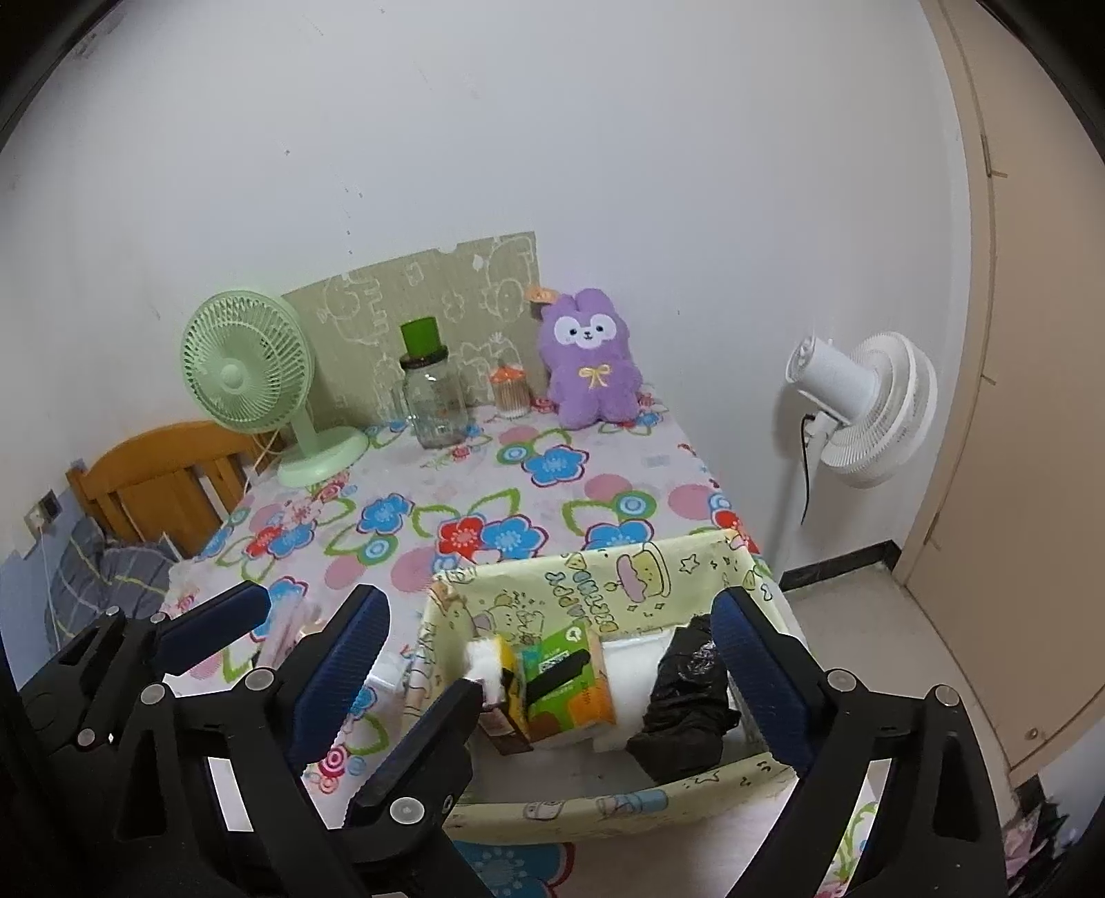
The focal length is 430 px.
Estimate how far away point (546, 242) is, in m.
0.598
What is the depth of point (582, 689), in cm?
22.1
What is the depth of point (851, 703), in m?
0.057
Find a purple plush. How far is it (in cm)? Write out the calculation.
Pixel: (585, 338)
Opposite edges: (548, 367), (628, 351)
Size in pixels = √((628 - 548)² + (367 - 351)²) = 82 px
Actual size ≈ 11.9 cm
Depth = focal length · actual size / size in pixels = 430 · 11.9 / 82 = 62.4 cm
